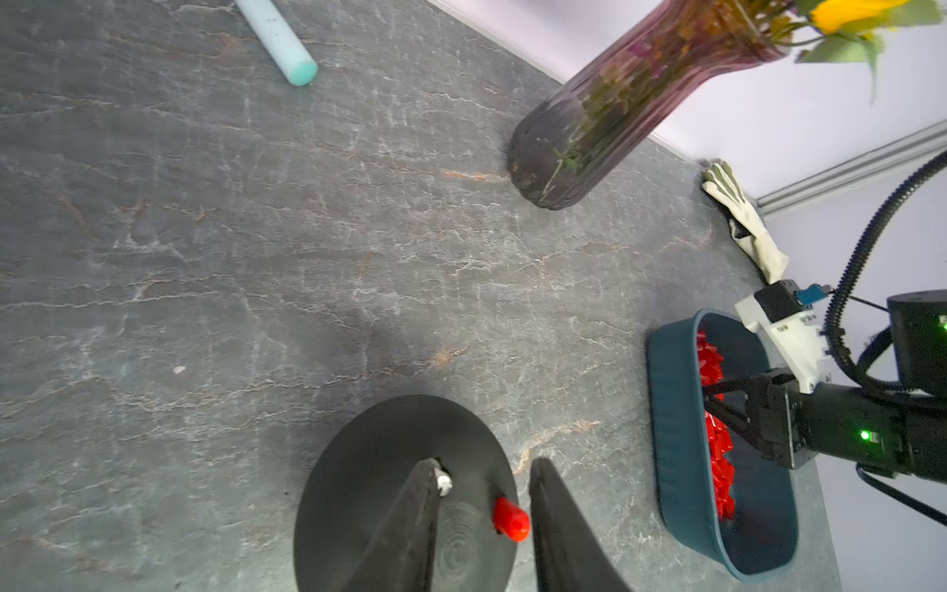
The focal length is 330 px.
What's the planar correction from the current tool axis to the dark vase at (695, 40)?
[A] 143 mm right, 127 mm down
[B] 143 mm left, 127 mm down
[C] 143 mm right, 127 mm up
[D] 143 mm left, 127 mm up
[C]
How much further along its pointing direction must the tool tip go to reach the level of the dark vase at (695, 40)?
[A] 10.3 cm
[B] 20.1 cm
[B]
